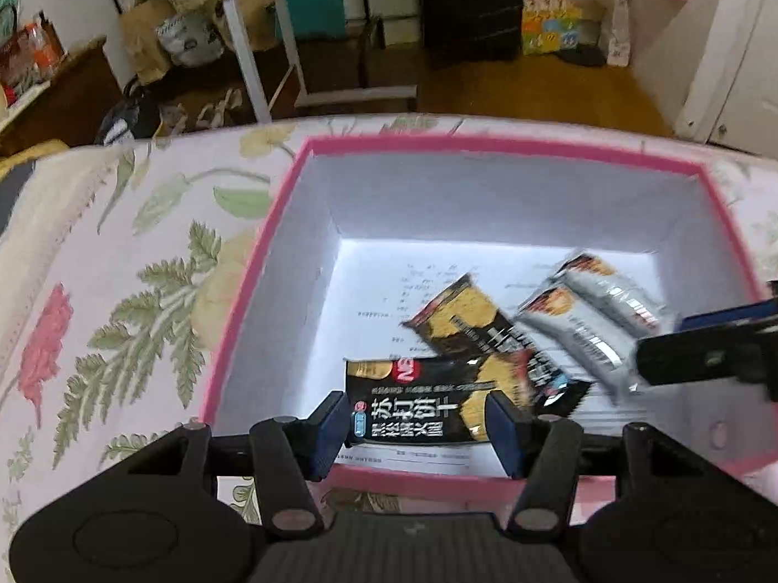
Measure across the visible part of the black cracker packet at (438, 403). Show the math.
Real size: about 5.5 cm
Opposite edges: (435, 357), (441, 444)
Apparent size = sqrt((441 - 435)^2 + (444 - 357)^2) = 87 px
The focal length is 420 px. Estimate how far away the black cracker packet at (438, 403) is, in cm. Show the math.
Distance from the camera = focal length * real size / apparent size = 420 * 5.5 / 87 = 26.6 cm
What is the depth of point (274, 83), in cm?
108.8
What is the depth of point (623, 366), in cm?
25.4
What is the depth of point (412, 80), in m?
1.289
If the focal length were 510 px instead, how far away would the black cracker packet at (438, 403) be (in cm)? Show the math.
Distance from the camera = focal length * real size / apparent size = 510 * 5.5 / 87 = 32.2 cm
